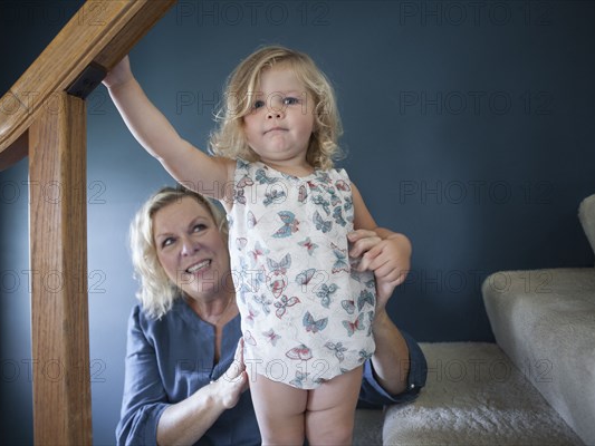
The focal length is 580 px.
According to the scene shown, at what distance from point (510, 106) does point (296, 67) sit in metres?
0.98

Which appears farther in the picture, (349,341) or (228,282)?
(228,282)

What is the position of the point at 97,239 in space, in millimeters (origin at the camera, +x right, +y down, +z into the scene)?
(-676, 55, 1943)

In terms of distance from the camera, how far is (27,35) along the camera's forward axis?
6.15ft

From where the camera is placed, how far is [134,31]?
598mm

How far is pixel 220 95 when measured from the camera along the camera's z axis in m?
1.86

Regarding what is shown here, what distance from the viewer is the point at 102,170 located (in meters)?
1.91

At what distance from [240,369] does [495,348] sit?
2.92 feet

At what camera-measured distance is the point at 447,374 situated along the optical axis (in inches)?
61.9

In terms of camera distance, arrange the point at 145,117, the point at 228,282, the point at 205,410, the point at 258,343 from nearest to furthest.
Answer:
1. the point at 145,117
2. the point at 258,343
3. the point at 205,410
4. the point at 228,282

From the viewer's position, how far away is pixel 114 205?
1933mm

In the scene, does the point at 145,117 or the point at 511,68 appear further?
the point at 511,68

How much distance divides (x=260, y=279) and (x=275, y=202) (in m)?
0.14

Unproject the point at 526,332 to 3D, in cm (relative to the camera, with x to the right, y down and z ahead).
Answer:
(55, 26, 140)

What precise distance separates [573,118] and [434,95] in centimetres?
43

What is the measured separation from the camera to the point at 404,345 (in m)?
1.38

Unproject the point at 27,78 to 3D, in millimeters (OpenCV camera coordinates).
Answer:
(-289, -155, 613)

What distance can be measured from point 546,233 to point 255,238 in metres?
1.17

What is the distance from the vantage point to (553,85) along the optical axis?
5.87 feet

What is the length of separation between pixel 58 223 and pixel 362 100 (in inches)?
52.7

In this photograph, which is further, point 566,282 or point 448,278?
point 448,278

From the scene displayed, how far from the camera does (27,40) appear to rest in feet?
6.15

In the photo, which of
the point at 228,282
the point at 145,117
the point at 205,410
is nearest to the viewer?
the point at 145,117
